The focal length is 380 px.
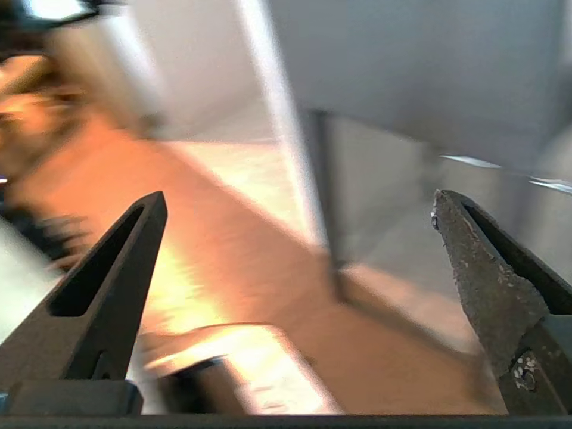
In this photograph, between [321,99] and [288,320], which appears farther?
[288,320]

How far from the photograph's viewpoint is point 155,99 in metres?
1.70

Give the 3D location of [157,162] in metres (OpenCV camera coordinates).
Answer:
(-0.553, -0.224, 1.623)

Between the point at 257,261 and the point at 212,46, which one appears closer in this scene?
the point at 257,261

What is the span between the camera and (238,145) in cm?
155.1

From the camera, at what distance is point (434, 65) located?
0.36m

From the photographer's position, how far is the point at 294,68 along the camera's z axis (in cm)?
50.7

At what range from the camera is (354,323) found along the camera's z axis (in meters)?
0.88

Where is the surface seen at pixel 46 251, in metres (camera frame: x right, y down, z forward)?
(-0.370, 0.057, 0.575)

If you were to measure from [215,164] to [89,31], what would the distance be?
810 millimetres

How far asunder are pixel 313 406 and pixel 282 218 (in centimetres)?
67.7

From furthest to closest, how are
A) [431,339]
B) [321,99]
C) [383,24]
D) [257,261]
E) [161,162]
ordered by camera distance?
[161,162]
[257,261]
[431,339]
[321,99]
[383,24]

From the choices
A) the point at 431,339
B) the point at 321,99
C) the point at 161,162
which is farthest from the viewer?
the point at 161,162

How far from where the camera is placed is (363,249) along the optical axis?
102.7cm

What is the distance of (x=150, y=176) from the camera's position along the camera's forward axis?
1.56 meters

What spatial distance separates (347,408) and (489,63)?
684mm

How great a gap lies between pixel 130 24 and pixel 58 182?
818 mm

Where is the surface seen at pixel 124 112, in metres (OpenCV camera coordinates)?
(-0.777, -0.488, 1.808)

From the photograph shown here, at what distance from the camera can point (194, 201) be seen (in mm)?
1354

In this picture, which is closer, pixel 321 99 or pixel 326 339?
pixel 321 99

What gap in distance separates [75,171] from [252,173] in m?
0.98

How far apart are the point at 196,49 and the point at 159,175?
599 millimetres

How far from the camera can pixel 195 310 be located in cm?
101.0
